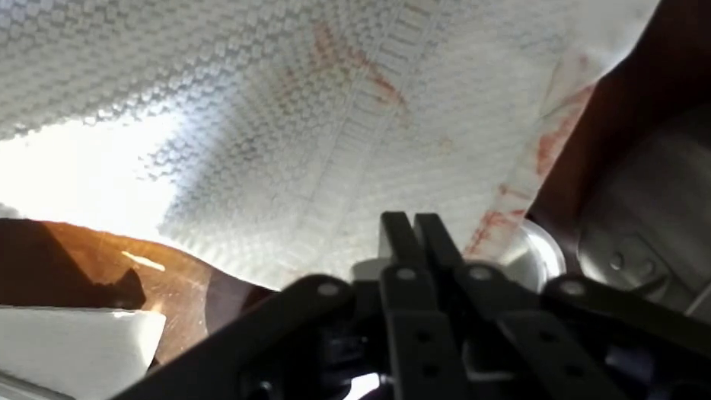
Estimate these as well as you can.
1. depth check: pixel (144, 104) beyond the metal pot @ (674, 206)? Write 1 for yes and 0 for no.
0
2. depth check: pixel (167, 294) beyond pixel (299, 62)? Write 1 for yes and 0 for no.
1
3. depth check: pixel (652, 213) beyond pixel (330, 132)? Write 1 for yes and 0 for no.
1
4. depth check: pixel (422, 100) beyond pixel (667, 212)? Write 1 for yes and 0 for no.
0
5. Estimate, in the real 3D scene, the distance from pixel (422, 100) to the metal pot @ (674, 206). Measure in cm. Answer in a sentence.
Pixel (422, 100) and the metal pot @ (674, 206) are 12.4cm apart.
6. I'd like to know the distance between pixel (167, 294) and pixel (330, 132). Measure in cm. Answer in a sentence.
The 3D distance between pixel (167, 294) and pixel (330, 132) comes to 10.9cm.
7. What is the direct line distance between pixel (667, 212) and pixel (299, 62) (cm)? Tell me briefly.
Straight-line distance, pixel (667, 212) to pixel (299, 62): 17.5cm.
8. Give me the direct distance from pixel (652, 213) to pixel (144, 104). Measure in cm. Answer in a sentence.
From pixel (652, 213) to pixel (144, 104) it is 22.0cm.
